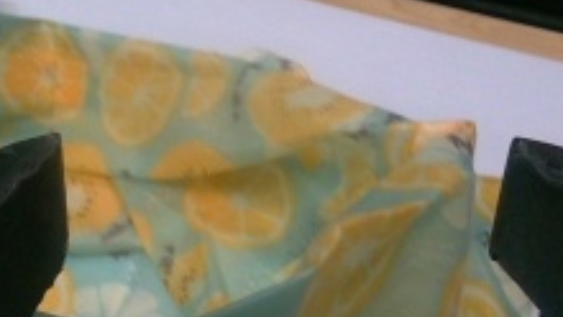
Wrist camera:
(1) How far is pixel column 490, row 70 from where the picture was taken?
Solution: 14.6 in
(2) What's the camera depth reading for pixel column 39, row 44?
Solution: 10.2 in
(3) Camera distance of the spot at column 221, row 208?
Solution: 9.2 in
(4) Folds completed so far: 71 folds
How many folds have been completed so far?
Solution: 71 folds
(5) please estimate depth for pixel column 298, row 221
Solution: 8.8 in
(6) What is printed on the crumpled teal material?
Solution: Citrus fruit slices
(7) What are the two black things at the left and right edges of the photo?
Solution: Gripper fingers
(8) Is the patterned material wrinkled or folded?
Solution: Yes
